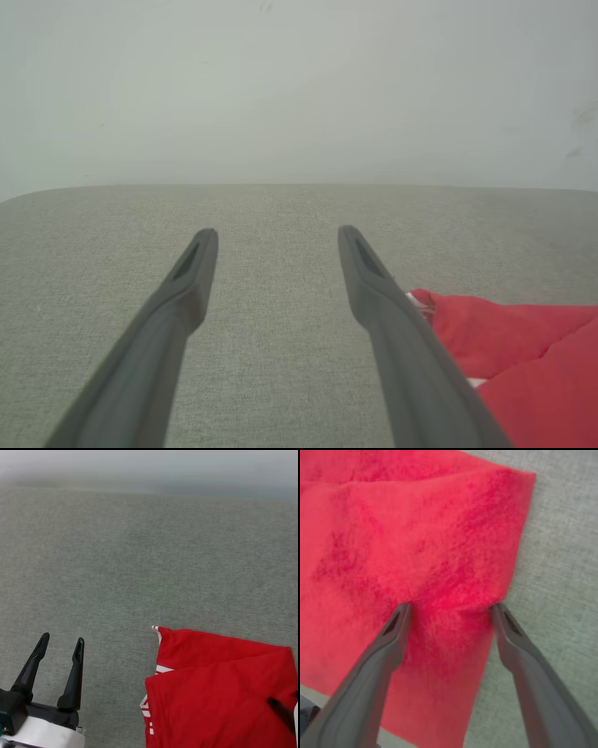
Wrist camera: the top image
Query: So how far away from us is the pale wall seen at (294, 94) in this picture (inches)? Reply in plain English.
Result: 22.8in, roughly.
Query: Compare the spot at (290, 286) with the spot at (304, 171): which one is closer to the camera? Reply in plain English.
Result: I'd say the spot at (290, 286).
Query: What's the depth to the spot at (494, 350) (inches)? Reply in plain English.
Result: Roughly 8.3in from the viewpoint.
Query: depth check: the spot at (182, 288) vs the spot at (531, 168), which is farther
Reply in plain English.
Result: That would be the spot at (531, 168).
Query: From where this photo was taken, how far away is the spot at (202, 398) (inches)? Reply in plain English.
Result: The depth is 7.7in.
